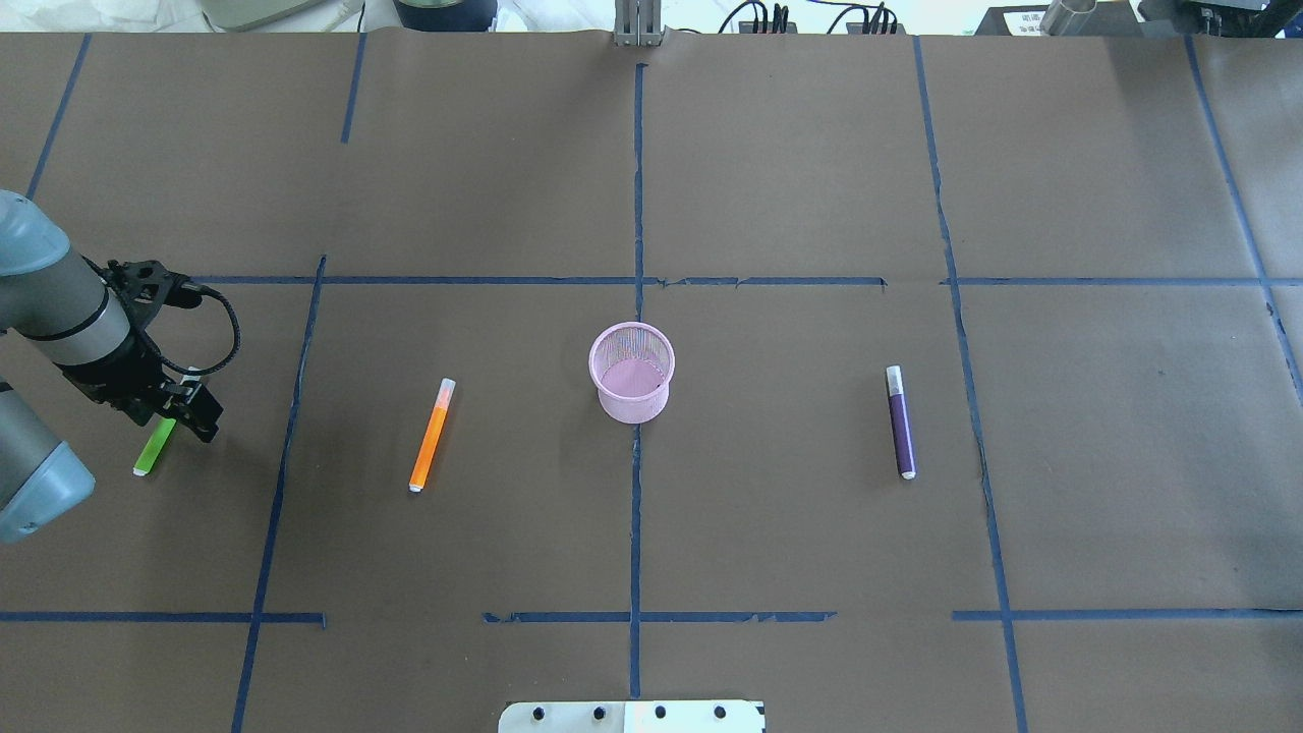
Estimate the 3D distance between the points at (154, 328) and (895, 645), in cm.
93.2
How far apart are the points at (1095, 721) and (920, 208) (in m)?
0.62
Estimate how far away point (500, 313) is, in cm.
88.8
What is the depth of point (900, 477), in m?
0.82
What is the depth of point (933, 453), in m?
0.82
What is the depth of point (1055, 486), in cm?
81.2
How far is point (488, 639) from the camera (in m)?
0.75
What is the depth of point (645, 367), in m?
0.85
